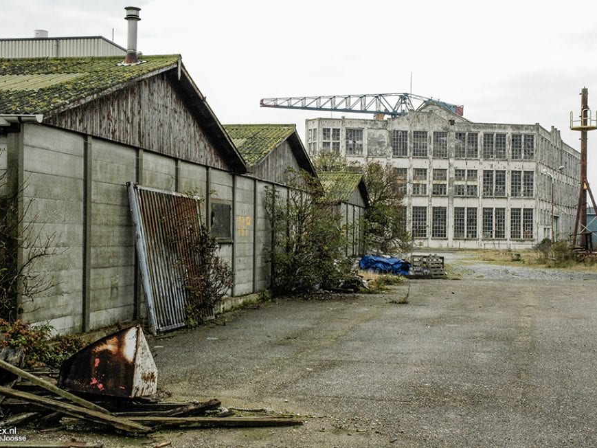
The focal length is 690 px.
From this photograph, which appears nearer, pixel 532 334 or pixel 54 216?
pixel 54 216

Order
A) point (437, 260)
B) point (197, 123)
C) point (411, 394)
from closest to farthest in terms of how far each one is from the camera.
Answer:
1. point (411, 394)
2. point (197, 123)
3. point (437, 260)

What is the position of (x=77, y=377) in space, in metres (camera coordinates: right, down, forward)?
(-1.99, 1.39, 6.23)

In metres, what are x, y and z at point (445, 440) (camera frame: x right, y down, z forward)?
(1.21, 1.77, 5.66)

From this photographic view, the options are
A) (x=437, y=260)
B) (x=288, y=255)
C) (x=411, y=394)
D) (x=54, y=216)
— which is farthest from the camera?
(x=437, y=260)

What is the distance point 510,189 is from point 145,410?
220ft

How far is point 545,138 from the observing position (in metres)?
72.0

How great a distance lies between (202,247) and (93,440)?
7.11 m

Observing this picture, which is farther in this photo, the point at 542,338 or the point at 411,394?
the point at 542,338

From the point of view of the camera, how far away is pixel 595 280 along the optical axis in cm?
2542

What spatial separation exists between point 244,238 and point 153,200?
528cm

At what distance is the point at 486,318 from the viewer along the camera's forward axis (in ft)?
46.0

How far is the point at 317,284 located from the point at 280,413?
12.6 metres

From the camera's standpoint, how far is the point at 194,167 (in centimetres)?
1371

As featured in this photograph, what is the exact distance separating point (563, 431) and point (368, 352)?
4078mm

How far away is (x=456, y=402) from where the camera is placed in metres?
6.89

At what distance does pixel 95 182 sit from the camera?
1009cm

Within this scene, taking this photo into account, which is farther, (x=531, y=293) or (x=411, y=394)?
(x=531, y=293)

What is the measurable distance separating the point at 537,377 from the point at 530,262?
30.8 metres

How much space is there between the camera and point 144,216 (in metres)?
11.1

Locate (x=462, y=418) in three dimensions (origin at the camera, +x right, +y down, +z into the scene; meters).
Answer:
(1.50, 1.78, 6.31)

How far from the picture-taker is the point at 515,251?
200 feet

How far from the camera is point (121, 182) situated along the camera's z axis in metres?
10.8
